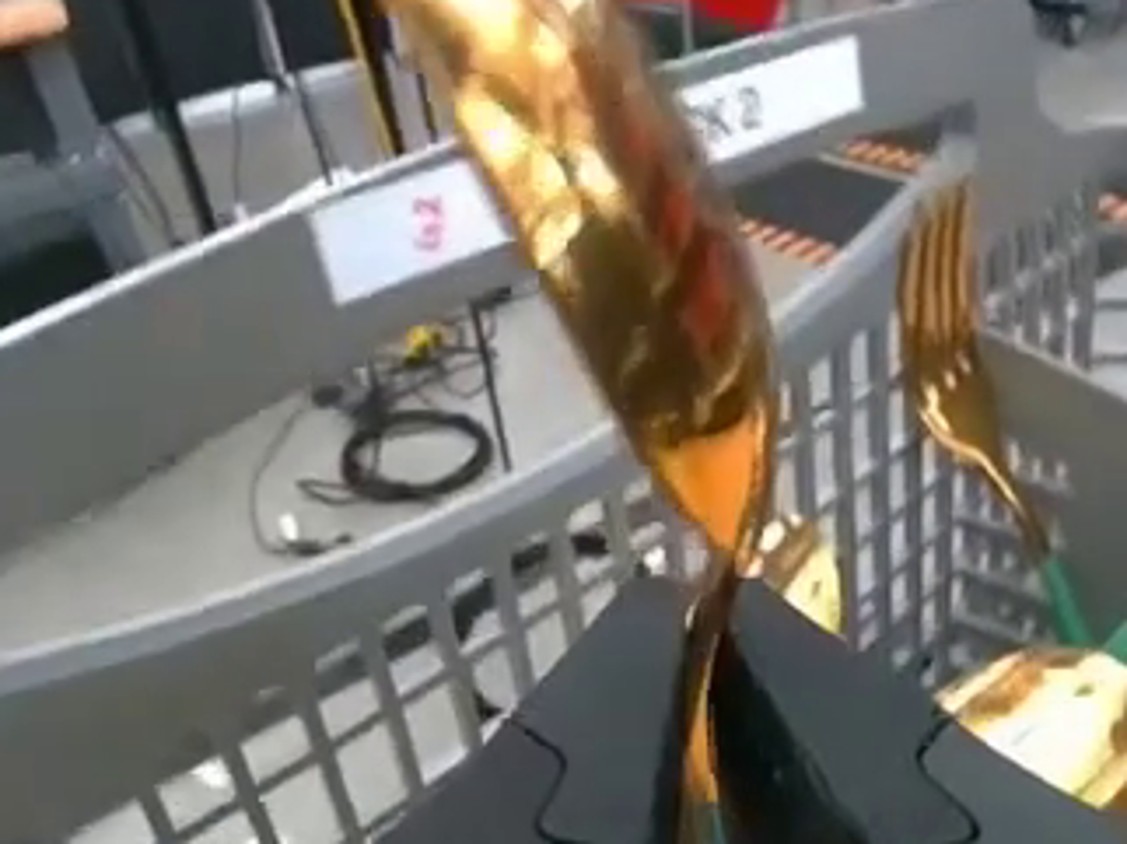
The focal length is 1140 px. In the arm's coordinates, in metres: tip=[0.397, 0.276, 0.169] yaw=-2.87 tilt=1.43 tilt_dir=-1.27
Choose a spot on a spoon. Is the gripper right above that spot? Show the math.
Spoon: pixel (540, 110)
Going straight down, the gripper lands at: (709, 632)
Gap right in the picture ≈ -0.006 m
Gap up in the picture ≈ -0.010 m, ignoring height (the point only appears above the landing spot because of the viewpoint)
Picture right, in the arm's axes = (cos(yaw), sin(yaw)) = (cos(-2.87), sin(-2.87)) = (-0.963, -0.268)
Picture up, in the arm's axes = (-sin(yaw), cos(yaw)) = (0.268, -0.963)
Move = gap right × picture right + gap up × picture up = -0.006 × (-0.963, -0.268) + (-0.010) × (0.268, -0.963) = (0.003, 0.011) m
New position = tip + move = (0.397, 0.276) + (0.003, 0.011) = (0.400, 0.287) m
Distance to move = √(0.003² + 0.011²) = 0.011 m
Lined up (within 0.02 m)? 0.011 < 0.02, so yes
